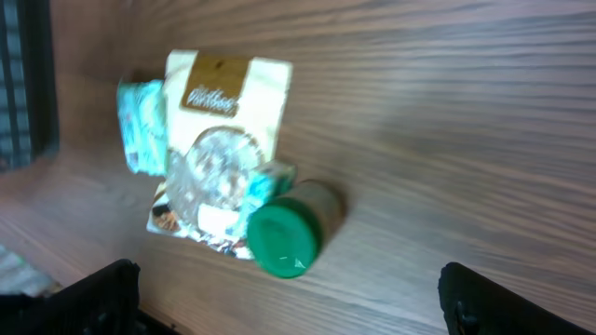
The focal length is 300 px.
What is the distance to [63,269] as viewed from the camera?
60.1 cm

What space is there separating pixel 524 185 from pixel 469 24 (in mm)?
135

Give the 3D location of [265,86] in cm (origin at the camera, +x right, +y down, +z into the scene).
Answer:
(-3.0, -8.2, 30.9)

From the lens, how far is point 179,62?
1.148 ft

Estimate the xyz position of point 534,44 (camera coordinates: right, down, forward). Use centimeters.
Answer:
(17.5, -8.9, 21.9)

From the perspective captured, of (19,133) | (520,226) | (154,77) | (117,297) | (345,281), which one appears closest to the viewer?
(117,297)

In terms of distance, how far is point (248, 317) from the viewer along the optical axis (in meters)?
0.402

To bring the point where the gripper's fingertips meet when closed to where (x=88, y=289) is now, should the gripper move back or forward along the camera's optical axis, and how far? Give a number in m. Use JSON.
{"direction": "back", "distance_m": 0.022}

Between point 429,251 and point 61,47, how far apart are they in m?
0.578

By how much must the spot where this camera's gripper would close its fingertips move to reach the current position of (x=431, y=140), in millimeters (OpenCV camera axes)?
(119, -57, 167)

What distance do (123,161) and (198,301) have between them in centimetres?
23.6

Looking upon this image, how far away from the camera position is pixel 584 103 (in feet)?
0.701

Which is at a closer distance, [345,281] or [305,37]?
[305,37]

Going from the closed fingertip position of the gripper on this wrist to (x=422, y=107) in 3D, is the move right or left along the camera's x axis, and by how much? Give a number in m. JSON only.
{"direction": "right", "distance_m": 0.110}

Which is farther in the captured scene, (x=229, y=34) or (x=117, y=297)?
(x=229, y=34)

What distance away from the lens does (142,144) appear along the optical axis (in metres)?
0.391

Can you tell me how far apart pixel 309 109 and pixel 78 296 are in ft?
0.850

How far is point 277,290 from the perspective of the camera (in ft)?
1.215

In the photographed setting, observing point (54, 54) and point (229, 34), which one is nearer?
point (229, 34)

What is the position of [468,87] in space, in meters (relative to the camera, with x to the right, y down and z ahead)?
(0.140, -0.064, 0.242)

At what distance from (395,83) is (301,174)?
0.130 m

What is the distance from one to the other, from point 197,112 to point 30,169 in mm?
483

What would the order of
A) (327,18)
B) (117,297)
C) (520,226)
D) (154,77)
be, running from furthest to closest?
(154,77) > (327,18) > (520,226) > (117,297)

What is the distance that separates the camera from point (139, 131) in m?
0.386

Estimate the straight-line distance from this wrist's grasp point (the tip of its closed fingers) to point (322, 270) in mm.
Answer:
257

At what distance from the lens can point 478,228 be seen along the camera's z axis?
0.852 ft

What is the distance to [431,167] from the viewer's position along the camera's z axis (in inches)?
10.48
